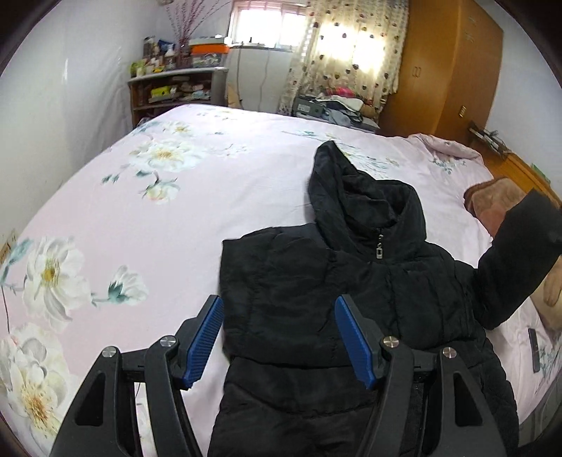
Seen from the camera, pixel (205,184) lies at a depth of 425 millimeters.
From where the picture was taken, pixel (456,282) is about 306 millimeters away.
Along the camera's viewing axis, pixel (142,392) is 164 millimeters out.
